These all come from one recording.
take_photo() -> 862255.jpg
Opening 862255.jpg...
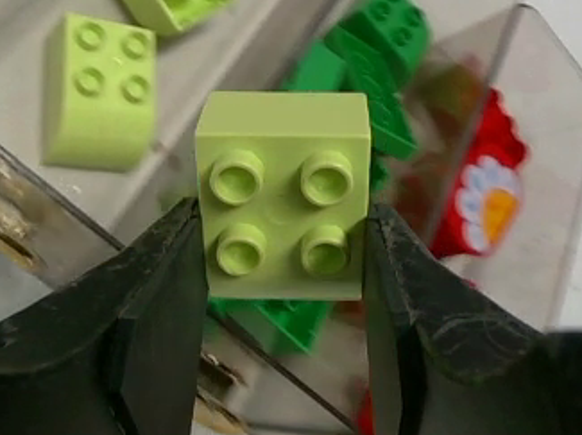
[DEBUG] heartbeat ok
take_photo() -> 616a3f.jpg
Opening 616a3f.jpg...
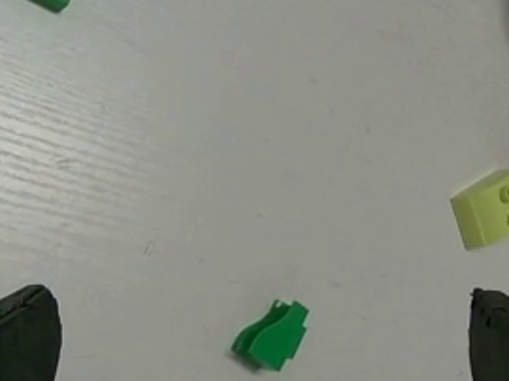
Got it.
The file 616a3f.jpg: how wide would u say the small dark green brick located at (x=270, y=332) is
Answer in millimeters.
Roughly 23 millimeters

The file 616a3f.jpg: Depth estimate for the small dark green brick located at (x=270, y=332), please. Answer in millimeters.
Roughly 328 millimeters

